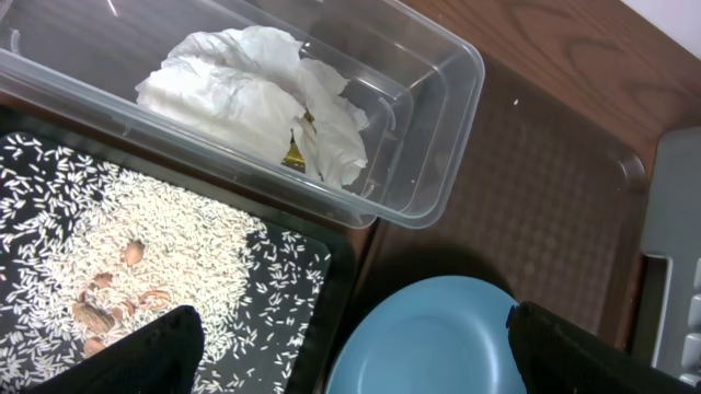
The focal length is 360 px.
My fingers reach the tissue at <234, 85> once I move 73 millimetres left, 38 millimetres up and 158 millimetres forward.
